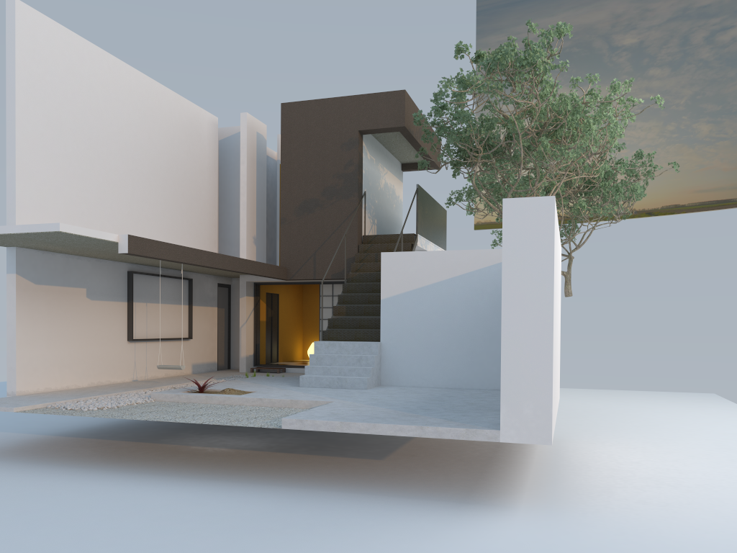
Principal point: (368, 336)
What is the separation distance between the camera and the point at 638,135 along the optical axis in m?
21.6

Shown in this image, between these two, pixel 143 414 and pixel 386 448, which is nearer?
pixel 143 414

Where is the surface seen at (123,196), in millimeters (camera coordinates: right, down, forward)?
(-4441, -2543, 11516)

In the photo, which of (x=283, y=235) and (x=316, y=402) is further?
(x=283, y=235)

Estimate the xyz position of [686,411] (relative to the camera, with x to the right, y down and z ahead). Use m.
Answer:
(6.71, 1.58, 13.42)

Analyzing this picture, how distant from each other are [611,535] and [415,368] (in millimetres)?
5442

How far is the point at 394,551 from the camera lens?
16.3 ft

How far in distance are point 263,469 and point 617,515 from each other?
403 centimetres

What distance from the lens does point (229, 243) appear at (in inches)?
600

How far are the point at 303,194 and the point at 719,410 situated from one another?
32.8 feet

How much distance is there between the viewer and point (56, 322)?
10.1 m

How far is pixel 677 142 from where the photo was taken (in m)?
20.9

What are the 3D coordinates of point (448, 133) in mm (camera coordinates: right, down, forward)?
(1460, -3693, 11564)

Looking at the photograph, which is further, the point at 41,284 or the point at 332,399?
the point at 41,284

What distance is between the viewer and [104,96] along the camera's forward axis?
1101cm

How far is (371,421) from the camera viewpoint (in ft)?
21.9

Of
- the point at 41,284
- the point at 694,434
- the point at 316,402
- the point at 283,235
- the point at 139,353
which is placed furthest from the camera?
the point at 283,235

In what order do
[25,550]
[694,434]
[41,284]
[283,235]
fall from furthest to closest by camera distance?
[283,235]
[694,434]
[41,284]
[25,550]

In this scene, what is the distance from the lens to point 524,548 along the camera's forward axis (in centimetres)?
506

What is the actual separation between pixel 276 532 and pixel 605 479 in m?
4.05

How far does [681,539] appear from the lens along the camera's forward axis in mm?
5293

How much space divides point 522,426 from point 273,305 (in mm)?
10348

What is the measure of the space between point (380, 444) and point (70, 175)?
6603 mm
